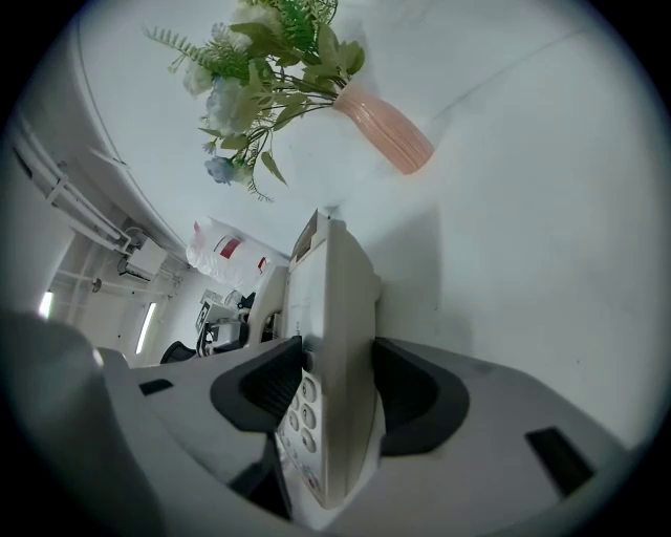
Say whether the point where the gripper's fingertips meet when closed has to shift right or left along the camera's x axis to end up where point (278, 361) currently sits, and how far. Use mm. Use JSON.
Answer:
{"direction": "left", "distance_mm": 25}

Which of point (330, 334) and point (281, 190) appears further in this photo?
point (281, 190)

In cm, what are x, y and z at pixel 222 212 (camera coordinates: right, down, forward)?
(-57.3, -25.8, 68.8)

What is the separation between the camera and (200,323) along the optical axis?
0.676 feet

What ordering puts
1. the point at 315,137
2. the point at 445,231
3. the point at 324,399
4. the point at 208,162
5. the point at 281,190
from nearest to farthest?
the point at 324,399 < the point at 445,231 < the point at 208,162 < the point at 315,137 < the point at 281,190

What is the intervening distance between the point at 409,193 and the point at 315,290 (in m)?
0.158

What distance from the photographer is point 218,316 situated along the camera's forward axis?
0.217 metres

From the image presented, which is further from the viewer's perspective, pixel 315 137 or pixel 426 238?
pixel 315 137

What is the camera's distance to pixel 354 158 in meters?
0.307

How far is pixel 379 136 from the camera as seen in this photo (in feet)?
0.504

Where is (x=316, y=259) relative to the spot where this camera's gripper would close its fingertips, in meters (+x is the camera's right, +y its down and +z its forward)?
(-0.008, -0.056, 0.013)

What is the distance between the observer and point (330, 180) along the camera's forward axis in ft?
1.248

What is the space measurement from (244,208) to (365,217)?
579 mm

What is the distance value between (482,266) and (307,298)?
0.120 m

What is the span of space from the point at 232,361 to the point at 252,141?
21.7cm

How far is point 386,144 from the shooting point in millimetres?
158

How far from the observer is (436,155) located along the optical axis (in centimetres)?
15.0

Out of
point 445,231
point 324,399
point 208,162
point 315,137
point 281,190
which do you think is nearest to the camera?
point 324,399

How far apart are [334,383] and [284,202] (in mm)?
539

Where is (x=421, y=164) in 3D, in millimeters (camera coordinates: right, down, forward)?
(108, -123, 165)

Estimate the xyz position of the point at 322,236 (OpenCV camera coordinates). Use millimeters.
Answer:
(-10, -20, 118)

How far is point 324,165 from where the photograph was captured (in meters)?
0.342

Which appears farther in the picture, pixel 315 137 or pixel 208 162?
pixel 315 137

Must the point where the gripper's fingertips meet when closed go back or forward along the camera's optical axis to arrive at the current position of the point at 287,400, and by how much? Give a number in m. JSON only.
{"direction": "back", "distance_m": 0.023}

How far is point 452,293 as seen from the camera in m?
0.086

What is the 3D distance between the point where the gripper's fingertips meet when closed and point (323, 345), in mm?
15

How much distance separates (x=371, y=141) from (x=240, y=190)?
52.8 centimetres
